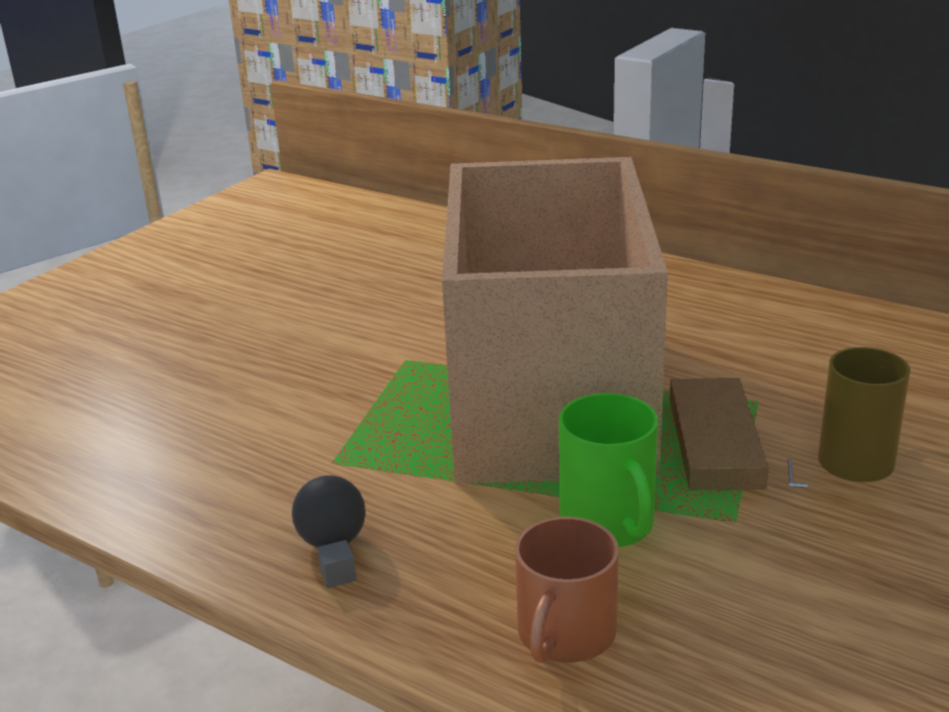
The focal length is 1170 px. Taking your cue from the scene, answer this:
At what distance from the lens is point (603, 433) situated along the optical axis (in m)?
1.089

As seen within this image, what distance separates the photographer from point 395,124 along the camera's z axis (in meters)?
1.816

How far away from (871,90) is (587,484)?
295.1 cm

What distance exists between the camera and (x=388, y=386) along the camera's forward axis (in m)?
1.316

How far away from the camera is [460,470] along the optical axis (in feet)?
3.736

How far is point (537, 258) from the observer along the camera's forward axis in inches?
52.83

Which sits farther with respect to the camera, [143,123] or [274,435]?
[143,123]

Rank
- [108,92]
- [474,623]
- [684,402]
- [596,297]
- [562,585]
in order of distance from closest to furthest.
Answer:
[562,585] < [474,623] < [596,297] < [684,402] < [108,92]

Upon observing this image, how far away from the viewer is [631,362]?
107.8 cm

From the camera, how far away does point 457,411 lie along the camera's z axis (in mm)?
1106

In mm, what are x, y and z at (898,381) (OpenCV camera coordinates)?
(388, 23, 1073)

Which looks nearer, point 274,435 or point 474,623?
point 474,623

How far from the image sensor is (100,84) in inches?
89.74

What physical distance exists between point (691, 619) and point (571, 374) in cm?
25.0

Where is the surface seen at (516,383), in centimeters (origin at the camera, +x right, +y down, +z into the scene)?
(3.9, 2.5, 109.0)

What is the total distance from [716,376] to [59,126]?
1508 mm

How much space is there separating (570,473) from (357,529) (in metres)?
0.197
